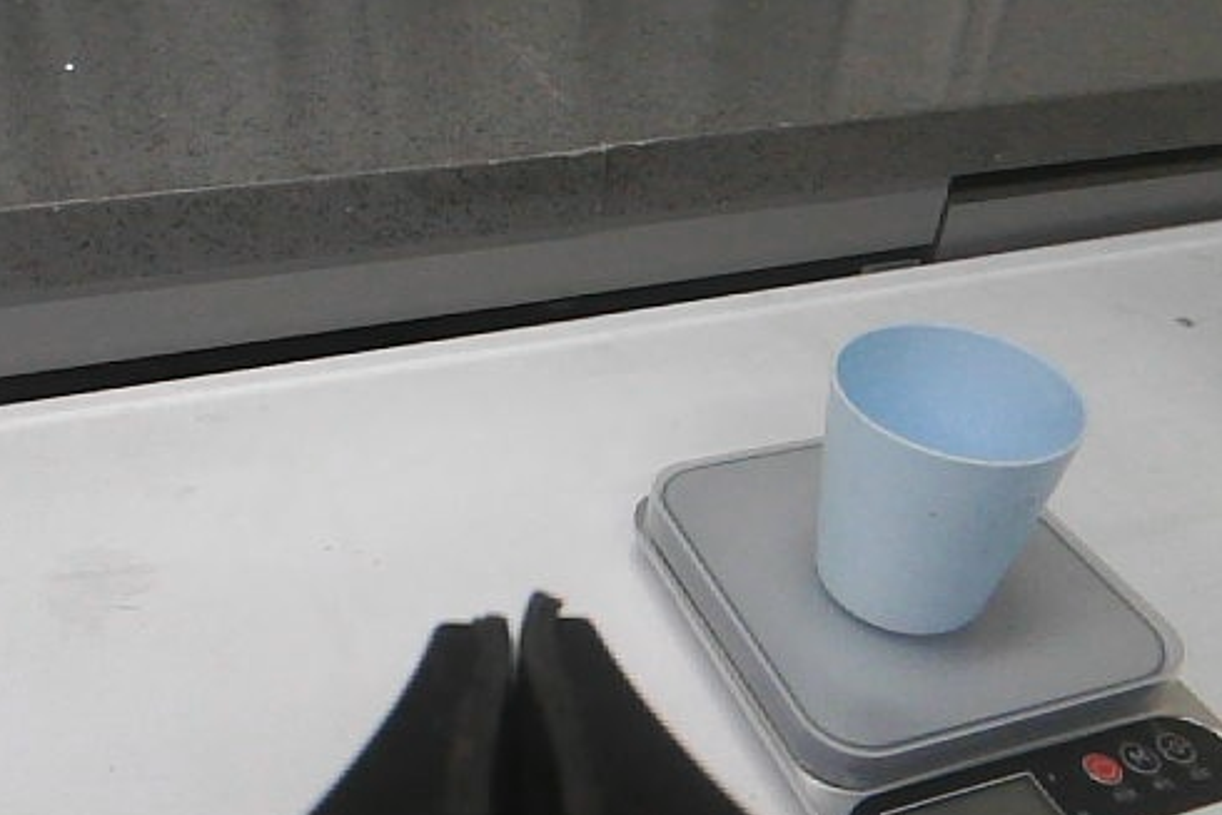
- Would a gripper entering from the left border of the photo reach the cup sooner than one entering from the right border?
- No
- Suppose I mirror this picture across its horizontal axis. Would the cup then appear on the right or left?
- Right
